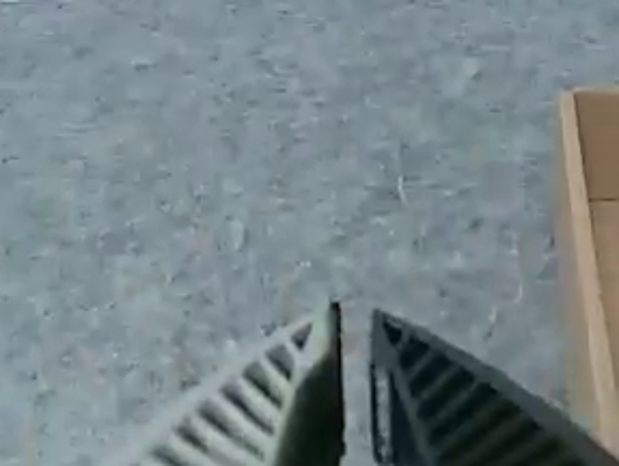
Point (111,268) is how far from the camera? 0.315 m
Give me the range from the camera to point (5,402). 0.288 m
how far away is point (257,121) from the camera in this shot 0.351 m
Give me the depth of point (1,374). 0.295 m
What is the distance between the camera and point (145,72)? 0.379 m
